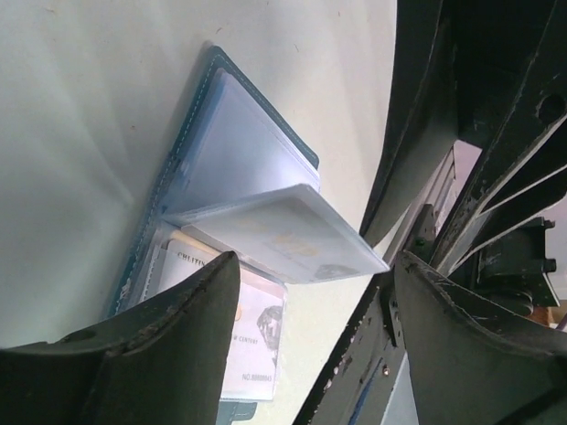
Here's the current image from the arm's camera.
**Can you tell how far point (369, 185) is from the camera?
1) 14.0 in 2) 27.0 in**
1) 14.0 in

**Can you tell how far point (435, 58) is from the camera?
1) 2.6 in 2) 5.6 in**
2) 5.6 in

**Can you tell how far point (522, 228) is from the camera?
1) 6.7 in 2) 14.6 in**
2) 14.6 in

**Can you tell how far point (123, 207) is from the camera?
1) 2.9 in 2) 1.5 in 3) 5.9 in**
3) 5.9 in

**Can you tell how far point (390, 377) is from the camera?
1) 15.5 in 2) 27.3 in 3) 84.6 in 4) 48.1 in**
1) 15.5 in

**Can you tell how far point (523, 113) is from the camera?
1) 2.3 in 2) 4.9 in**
2) 4.9 in

